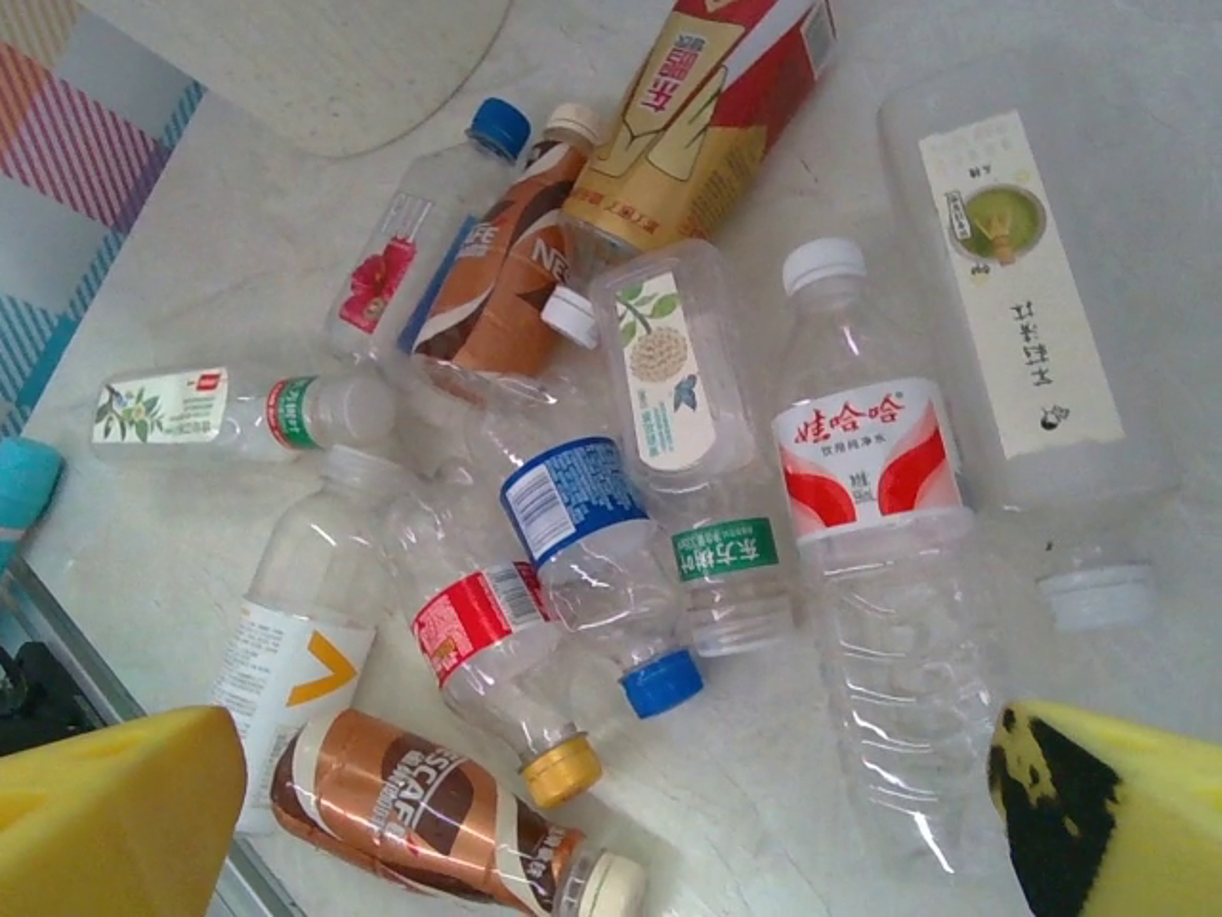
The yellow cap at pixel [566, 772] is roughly 0.020 m across.
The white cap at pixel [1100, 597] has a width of 0.017 m.
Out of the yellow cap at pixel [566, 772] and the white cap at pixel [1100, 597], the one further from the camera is the yellow cap.
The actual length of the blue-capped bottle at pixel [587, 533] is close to 0.156 m.
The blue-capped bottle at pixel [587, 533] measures 0.051 m across.
